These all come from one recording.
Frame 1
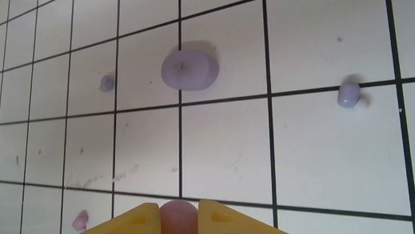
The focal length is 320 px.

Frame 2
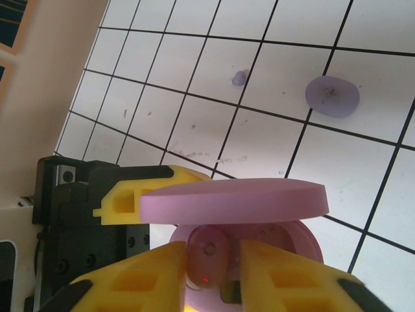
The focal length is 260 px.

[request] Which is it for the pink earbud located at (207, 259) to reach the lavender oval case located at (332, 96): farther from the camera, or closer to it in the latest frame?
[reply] Farther.
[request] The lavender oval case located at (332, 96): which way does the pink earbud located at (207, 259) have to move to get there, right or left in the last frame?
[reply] Right.
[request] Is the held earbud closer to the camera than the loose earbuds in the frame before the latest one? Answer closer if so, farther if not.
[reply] Closer.
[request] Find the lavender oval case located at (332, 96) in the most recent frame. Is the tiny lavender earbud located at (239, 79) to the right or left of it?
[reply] Left.
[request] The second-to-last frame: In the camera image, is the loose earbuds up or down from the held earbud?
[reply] Up.
